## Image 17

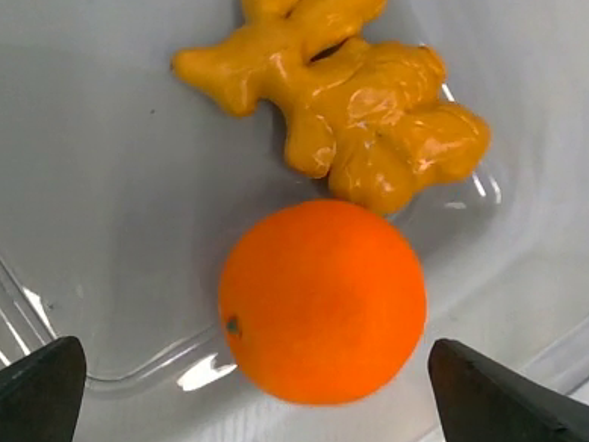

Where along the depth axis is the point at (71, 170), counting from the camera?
Around 9.5 in.
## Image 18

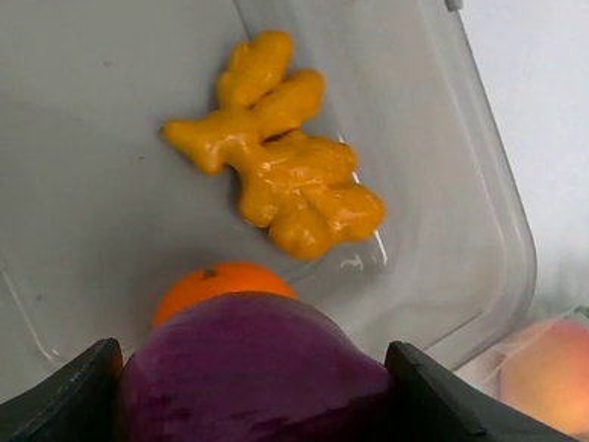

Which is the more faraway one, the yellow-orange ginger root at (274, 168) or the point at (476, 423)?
The yellow-orange ginger root at (274, 168).
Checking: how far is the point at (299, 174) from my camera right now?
Around 13.0 in.
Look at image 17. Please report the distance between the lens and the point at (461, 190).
Around 11.2 in.
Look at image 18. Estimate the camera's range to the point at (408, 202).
Around 15.6 in.
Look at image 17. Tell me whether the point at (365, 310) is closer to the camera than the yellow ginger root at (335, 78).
Yes.
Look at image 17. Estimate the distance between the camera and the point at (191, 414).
Around 9.7 in.
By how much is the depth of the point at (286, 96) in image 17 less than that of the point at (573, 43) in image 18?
9.7 in.
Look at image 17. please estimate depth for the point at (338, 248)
Around 7.8 in.
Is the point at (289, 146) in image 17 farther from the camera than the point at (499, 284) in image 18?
No.
